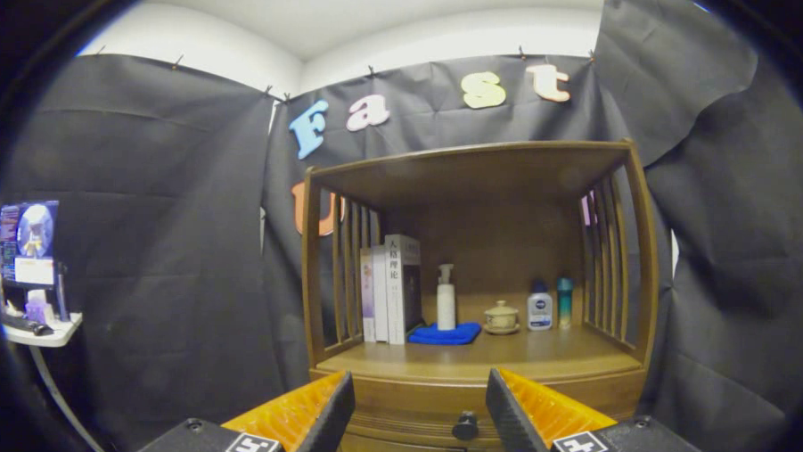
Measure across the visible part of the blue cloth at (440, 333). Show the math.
True size: about 14.4 cm
Opposite edges: (411, 333), (477, 333)
Size in the image = 477 - 411 = 66 px
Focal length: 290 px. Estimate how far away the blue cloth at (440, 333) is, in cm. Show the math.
Depth = focal length * true size / size in the image = 290 * 14.4 / 66 = 63.3 cm
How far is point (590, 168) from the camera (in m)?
0.435
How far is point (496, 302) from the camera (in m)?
0.699
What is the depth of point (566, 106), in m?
0.984
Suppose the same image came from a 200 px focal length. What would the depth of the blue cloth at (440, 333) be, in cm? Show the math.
Depth = focal length * true size / size in the image = 200 * 14.4 / 66 = 43.6 cm
